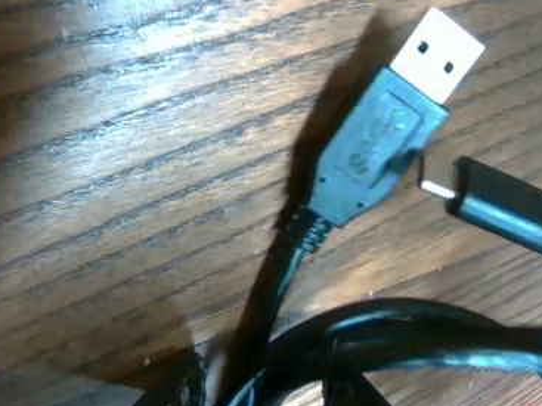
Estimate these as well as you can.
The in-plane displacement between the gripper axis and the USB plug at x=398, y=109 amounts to 0.025 m right and 0.050 m up.
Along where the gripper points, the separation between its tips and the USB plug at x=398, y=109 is 0.015 m.
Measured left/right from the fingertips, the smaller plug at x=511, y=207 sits 0.052 m right.
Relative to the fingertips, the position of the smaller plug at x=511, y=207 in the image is higher.
